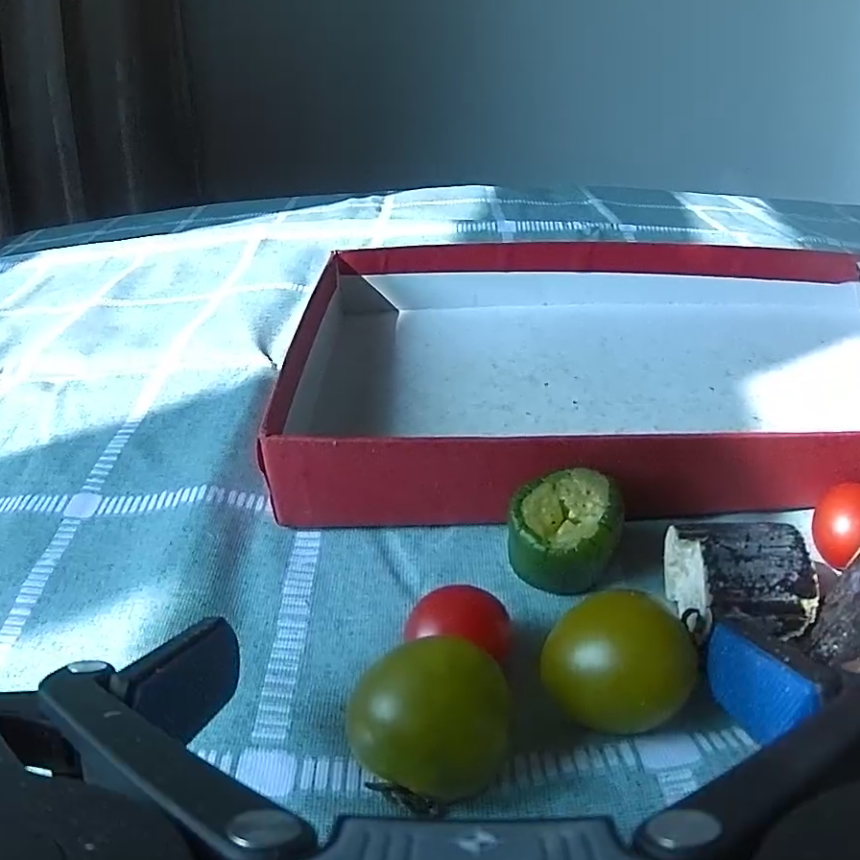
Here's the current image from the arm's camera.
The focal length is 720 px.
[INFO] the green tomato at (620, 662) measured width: 0.03 meters
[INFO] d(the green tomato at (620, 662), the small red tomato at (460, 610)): 0.04 meters
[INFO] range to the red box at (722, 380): 0.31 meters
